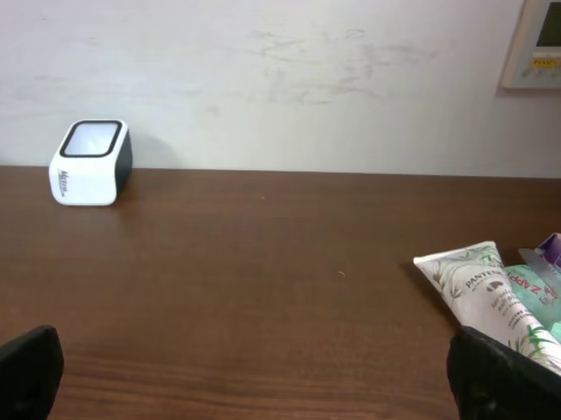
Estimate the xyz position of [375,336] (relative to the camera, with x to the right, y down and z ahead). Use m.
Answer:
(0.080, 0.107, 0.327)

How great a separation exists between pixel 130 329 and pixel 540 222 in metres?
0.506

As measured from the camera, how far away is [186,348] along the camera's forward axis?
30.4 centimetres

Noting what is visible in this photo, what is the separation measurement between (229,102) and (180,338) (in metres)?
0.381

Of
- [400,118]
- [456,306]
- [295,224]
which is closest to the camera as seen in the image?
[456,306]

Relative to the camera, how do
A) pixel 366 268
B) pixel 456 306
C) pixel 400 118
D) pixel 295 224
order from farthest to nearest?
pixel 400 118
pixel 295 224
pixel 366 268
pixel 456 306

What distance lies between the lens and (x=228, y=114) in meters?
0.586

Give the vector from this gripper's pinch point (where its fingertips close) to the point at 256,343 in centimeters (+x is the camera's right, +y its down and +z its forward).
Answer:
(-1.2, 7.6, 21.9)

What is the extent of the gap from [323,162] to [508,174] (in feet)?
0.976

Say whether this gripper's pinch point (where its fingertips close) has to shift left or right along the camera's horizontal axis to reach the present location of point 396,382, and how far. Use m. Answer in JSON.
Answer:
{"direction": "right", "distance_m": 0.094}

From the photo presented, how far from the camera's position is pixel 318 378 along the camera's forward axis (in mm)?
287

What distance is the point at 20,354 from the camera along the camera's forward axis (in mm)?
76

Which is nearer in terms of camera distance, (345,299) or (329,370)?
(329,370)

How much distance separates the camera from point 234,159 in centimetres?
62.1

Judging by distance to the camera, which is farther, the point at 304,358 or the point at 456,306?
the point at 456,306

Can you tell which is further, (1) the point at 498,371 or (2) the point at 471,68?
(2) the point at 471,68

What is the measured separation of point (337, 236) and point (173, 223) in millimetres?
204

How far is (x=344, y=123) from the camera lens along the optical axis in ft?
1.947

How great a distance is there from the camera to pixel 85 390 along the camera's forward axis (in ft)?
0.870

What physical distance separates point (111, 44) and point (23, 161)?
0.268 metres

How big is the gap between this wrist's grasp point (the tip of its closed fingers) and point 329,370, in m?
0.224

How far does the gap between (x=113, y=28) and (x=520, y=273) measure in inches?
22.86

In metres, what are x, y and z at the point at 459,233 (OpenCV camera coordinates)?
(0.216, 0.029, 0.478)

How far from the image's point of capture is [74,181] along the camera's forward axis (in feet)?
1.591

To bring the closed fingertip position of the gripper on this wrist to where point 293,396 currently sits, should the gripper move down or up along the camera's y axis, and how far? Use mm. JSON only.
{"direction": "down", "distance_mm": 99}

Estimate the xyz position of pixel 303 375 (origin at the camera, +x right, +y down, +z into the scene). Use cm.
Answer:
(1.7, 12.5, 28.9)

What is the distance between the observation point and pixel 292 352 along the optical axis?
307mm
